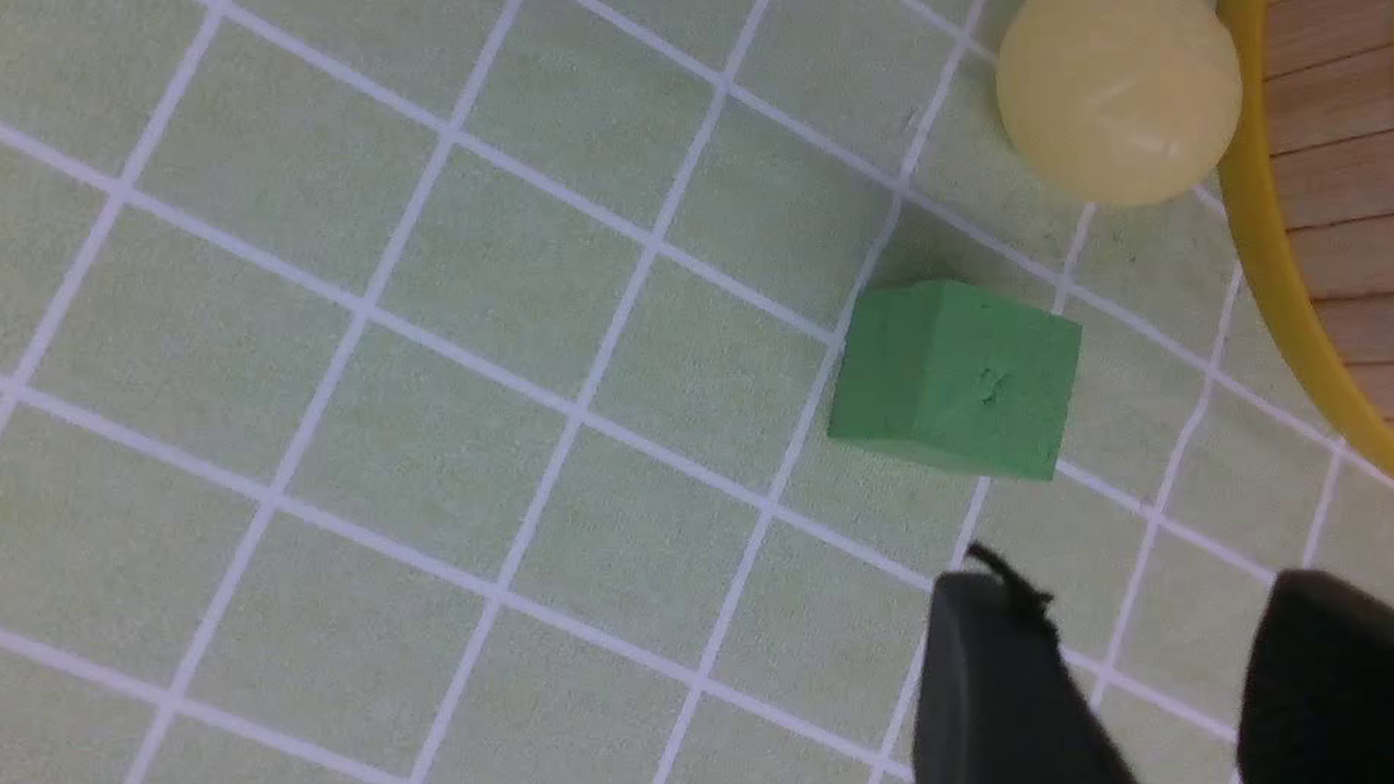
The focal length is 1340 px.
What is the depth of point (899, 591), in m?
0.299
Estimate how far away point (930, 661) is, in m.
0.113
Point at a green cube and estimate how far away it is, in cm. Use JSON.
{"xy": [952, 383], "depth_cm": 26.7}
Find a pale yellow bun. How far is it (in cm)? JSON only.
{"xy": [1119, 84], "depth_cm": 28.9}
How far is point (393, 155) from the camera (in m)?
0.262
